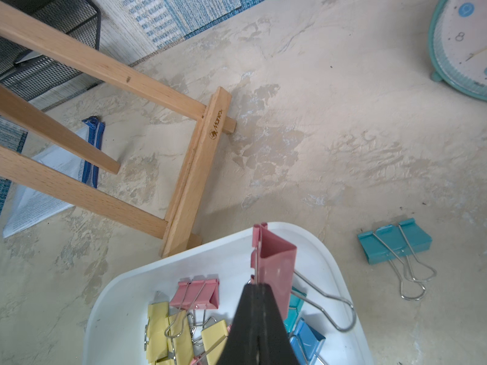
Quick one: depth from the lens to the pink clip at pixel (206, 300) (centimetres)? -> 21.9 cm
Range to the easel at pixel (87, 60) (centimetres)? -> 18.1 cm
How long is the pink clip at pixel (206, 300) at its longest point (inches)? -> 2.0 in
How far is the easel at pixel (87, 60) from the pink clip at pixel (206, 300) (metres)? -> 0.242 m
